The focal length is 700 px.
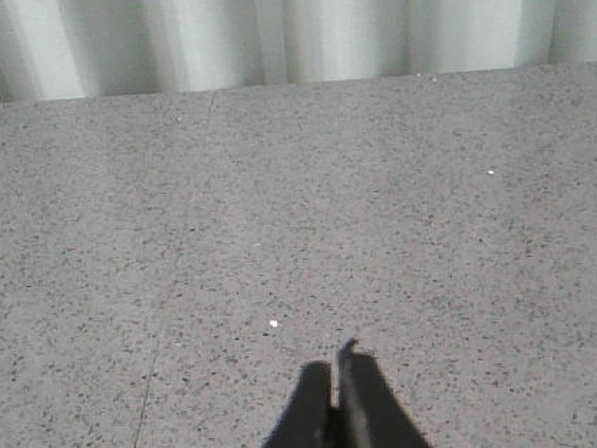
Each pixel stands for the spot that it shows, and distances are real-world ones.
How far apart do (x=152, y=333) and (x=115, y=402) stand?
0.048 meters

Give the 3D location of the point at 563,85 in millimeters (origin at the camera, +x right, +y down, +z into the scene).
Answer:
(229, -120, 604)

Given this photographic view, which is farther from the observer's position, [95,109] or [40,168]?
[95,109]

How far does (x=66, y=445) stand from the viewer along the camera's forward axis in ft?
1.143

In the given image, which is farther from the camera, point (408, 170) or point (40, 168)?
point (40, 168)

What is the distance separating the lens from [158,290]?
0.433 meters

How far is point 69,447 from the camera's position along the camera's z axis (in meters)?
0.347

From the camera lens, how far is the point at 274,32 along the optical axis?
64.0cm

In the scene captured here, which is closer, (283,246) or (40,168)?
(283,246)

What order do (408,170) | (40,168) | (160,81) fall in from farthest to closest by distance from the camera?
(160,81), (40,168), (408,170)

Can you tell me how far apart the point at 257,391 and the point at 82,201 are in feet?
0.746

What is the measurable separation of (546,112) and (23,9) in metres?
0.448

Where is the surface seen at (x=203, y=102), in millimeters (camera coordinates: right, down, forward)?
(-84, -107, 628)

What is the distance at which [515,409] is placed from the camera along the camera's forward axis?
1.123 feet

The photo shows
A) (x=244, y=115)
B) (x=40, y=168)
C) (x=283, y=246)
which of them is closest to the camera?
(x=283, y=246)

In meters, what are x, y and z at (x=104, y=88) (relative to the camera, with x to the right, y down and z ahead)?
(-0.177, -0.124, 0.653)

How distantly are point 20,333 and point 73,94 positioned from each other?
0.303 metres

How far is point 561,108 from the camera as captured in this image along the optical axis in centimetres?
57.2

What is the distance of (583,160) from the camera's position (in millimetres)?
509

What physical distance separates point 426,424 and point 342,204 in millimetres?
187

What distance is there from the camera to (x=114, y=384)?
37.6 cm

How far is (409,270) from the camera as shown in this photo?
429 millimetres

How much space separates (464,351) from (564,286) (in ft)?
0.265
